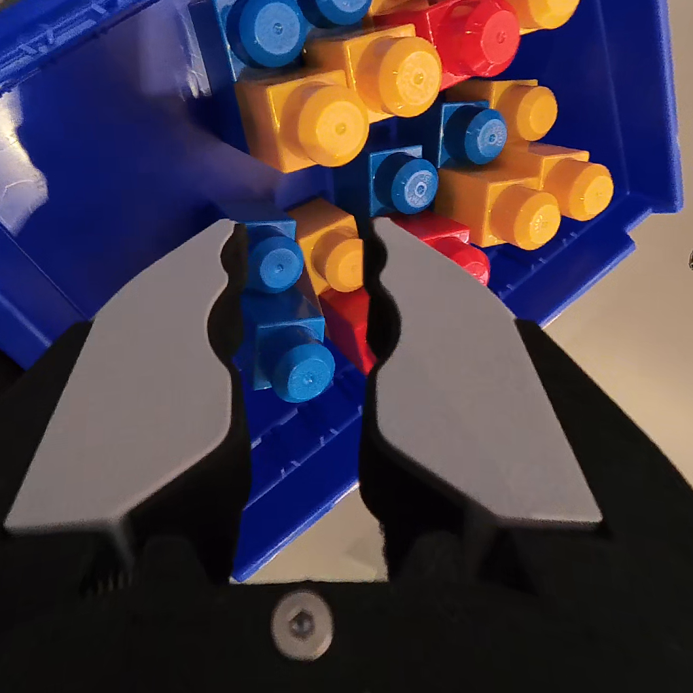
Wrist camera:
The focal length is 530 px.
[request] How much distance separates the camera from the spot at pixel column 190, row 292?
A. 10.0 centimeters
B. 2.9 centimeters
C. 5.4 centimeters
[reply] A.
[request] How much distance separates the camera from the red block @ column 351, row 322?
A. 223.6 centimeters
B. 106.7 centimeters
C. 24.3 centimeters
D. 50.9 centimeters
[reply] C.
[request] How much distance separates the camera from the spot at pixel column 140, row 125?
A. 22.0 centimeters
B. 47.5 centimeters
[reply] A.
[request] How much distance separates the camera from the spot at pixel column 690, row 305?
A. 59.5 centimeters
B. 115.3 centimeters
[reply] A.
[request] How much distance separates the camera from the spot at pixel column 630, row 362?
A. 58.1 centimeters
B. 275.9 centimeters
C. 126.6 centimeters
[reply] A.
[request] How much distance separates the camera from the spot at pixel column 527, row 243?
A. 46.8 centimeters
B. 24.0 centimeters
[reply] B.
